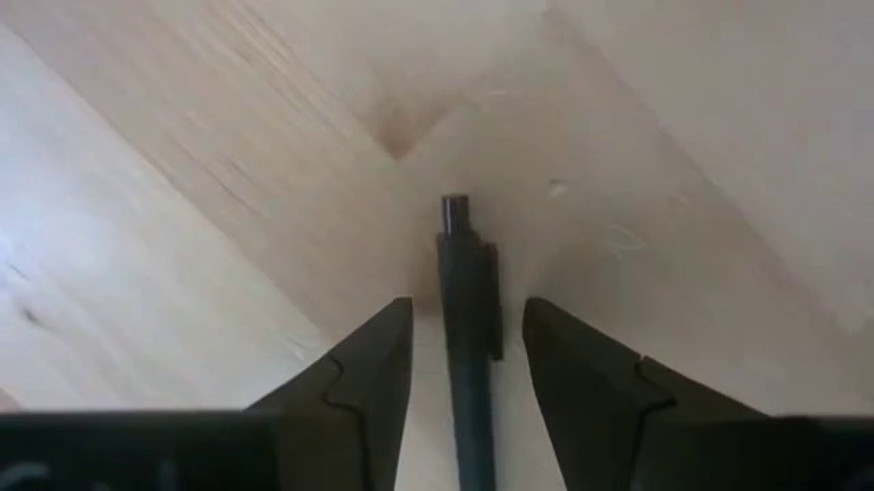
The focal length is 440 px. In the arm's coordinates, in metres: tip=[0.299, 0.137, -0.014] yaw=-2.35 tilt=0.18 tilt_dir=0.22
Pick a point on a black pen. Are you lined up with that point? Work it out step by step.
Black pen: at (464, 328)
Where the gripper would land: (478, 318)
Error right in the picture ≈ -0.004 m
Error up in the picture ≈ -0.001 m
Picture right, in the arm's axes = (cos(yaw), sin(yaw)) = (cos(-2.35), sin(-2.35)) = (-0.703, -0.711)
Picture up, in the arm's axes = (-sin(yaw), cos(yaw)) = (0.711, -0.703)
Move = error right × picture right + error up × picture up = -0.004 × (-0.703, -0.711) + (-0.001) × (0.711, -0.703) = (0.002, 0.004) m
Target = tip + move = (0.299, 0.137) + (0.002, 0.004) = (0.301, 0.141) m
Distance to move = √(0.002² + 0.004²) = 0.004 m
Lined up (within 0.02 m)? 0.004 < 0.02, so yes
